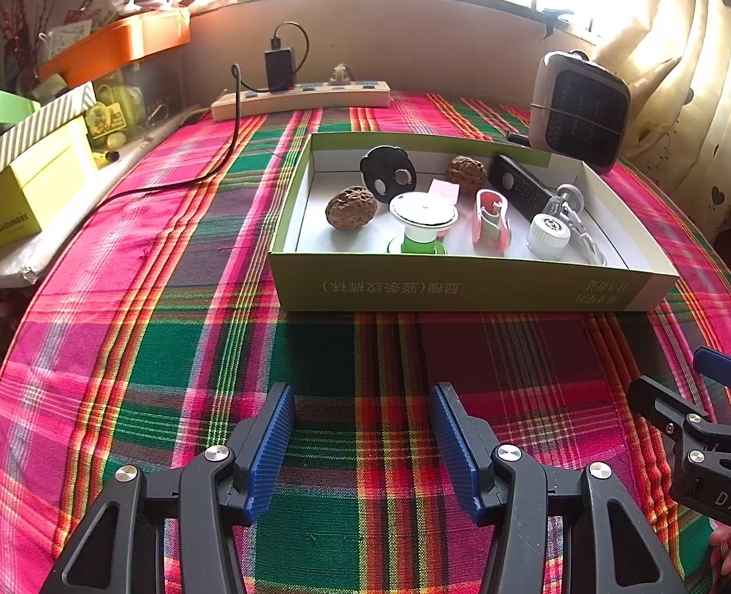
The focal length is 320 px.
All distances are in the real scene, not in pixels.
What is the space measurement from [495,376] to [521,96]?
0.612m

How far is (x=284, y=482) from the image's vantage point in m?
0.103

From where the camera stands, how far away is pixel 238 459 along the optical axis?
0.073 m

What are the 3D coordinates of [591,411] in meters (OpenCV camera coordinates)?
(0.108, 0.053, 0.119)

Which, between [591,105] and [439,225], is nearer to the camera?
[439,225]

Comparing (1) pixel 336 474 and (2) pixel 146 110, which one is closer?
(1) pixel 336 474

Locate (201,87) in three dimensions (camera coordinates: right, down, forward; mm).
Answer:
(-319, -414, 475)

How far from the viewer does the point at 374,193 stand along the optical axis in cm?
20.2

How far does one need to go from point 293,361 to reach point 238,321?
0.038 metres

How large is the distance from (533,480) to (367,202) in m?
0.157

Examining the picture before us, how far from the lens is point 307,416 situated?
0.121 meters

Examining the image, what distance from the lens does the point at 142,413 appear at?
11.5 centimetres

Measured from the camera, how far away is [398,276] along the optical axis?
0.134 m

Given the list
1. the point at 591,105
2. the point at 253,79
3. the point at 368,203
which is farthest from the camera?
the point at 253,79

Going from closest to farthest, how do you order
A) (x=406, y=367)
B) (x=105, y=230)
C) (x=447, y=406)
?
(x=447, y=406) < (x=406, y=367) < (x=105, y=230)

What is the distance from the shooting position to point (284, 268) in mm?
129

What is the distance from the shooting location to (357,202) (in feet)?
0.574

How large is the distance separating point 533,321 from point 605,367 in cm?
5.0

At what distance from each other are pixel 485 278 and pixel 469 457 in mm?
82

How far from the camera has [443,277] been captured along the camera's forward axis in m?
0.135

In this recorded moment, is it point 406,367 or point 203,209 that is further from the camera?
point 203,209

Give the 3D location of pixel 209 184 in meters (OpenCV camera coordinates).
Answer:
(-0.134, -0.098, 0.243)

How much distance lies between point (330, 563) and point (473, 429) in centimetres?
6.9
